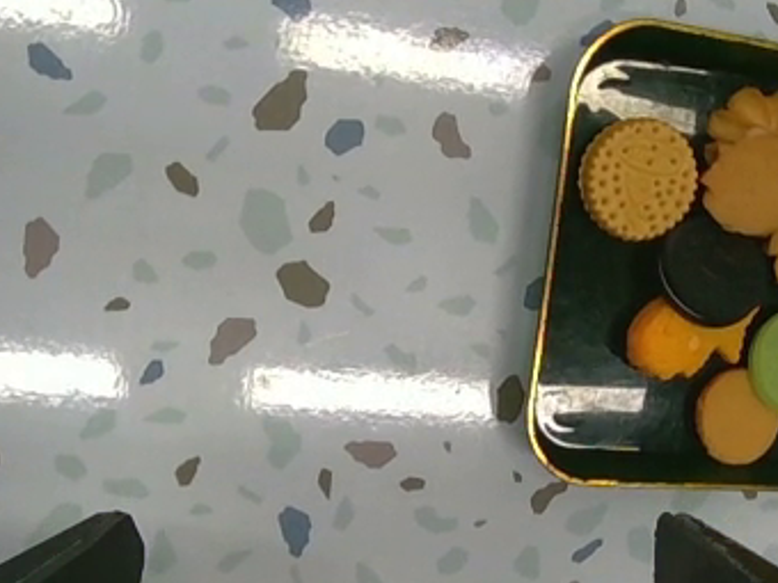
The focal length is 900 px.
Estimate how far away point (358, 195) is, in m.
0.34
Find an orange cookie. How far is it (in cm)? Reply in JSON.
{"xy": [740, 424], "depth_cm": 38.8}
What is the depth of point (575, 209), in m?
0.36
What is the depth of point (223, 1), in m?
0.31
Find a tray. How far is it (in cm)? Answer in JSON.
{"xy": [607, 428], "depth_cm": 38.4}
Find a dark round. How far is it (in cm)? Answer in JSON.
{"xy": [715, 270], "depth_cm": 35.3}
